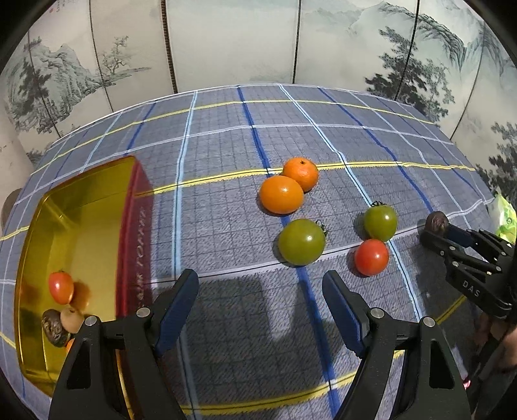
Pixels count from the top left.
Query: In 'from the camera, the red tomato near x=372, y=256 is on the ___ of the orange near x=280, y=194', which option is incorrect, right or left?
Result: left
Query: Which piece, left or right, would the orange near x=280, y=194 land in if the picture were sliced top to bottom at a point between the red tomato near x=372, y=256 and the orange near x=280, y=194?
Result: left
